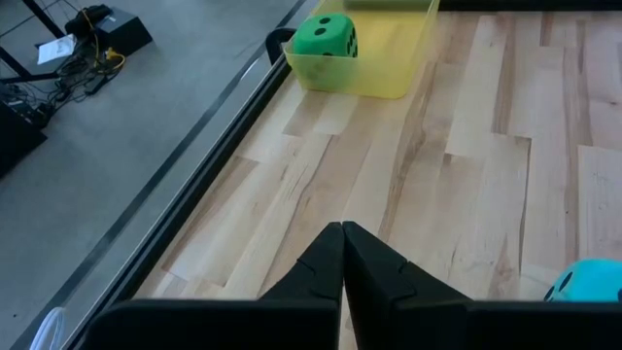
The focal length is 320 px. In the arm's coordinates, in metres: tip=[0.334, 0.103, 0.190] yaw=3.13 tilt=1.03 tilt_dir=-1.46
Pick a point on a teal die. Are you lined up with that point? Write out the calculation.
Teal die: pixel (588, 282)
Going straight down, the gripper lands at: (377, 345)
Error right in the image ≈ 0.139 m
Error up in the image ≈ 0.017 m
Image right, in the arm's axes = (cos(yaw), sin(yaw)) = (cos(3.13), sin(3.13)) = (-1.000, 0.012)
Image up, in the arm's axes = (-sin(yaw), cos(yaw)) = (-0.012, -1.000)
Move = error right × image right + error up × image up = 0.139 × (-1.000, 0.012) + 0.017 × (-0.012, -1.000) = (-0.139, -0.015) m
New position = tip + move = (0.334, 0.103) + (-0.139, -0.015) = (0.195, 0.088) m
Distance to move = √((-0.139)² + (-0.015)²) = 0.140 m
Lined up (within 0.02 m)? 0.140 ≥ 0.02, so no
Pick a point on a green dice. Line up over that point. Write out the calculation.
Green dice: pixel (325, 37)
Going straight down, the gripper lands at: (377, 345)
Error right in the image ≈ -0.019 m
Error up in the image ≈ 0.361 m
Image right, in the arm's axes = (cos(yaw), sin(yaw)) = (cos(3.13), sin(3.13)) = (-1.000, 0.012)
Image up, in the arm's axes = (-sin(yaw), cos(yaw)) = (-0.012, -1.000)
Move = error right × image right + error up × image up = -0.019 × (-1.000, 0.012) + 0.361 × (-0.012, -1.000) = (0.015, -0.361) m
New position = tip + move = (0.334, 0.103) + (0.015, -0.361) = (0.349, -0.258) m
Distance to move = √(0.015² + (-0.361)²) = 0.361 m
Lined up already (within 0.02 m)? 0.361 ≥ 0.02, so no
